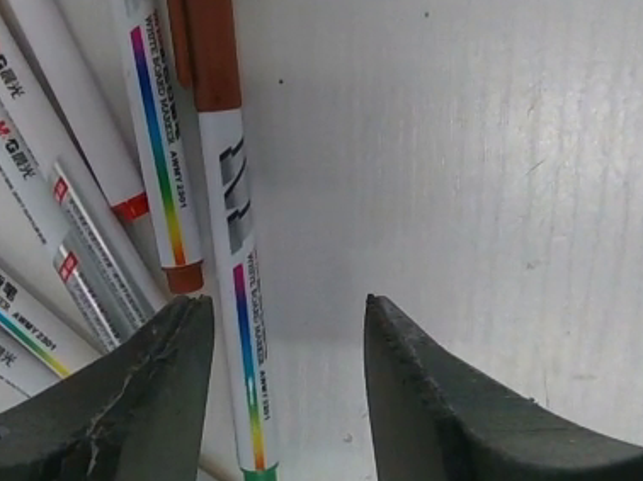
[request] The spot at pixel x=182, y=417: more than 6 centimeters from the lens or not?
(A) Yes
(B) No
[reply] (A)
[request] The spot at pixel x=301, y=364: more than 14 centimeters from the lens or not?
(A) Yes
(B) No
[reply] (A)
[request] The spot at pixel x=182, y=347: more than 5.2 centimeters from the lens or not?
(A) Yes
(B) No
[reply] (A)
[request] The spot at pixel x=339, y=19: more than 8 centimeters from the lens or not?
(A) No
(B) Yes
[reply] (B)
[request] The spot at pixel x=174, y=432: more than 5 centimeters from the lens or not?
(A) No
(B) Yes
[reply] (B)
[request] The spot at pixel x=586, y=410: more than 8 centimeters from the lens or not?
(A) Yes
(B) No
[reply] (A)
